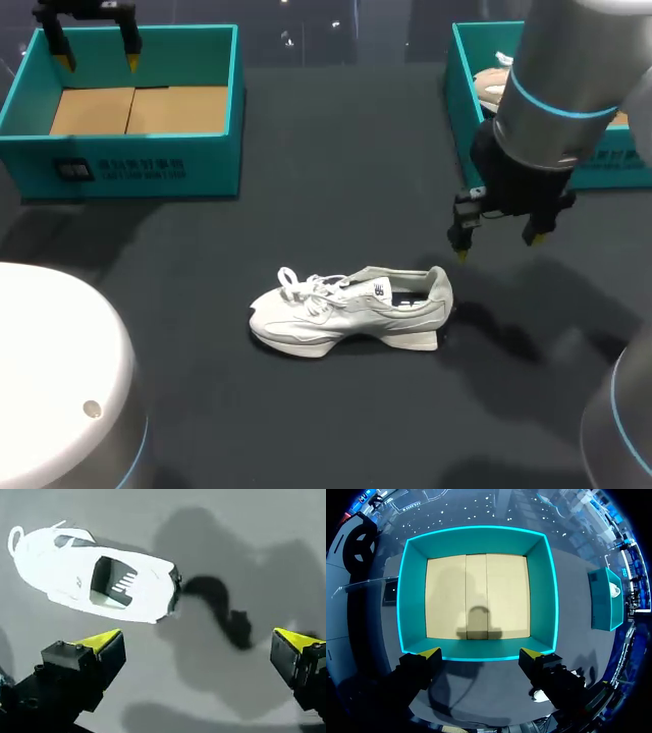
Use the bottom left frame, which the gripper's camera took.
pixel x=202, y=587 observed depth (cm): 29.4
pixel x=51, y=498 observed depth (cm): 31.1
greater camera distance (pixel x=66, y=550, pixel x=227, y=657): pixel x=227, y=657
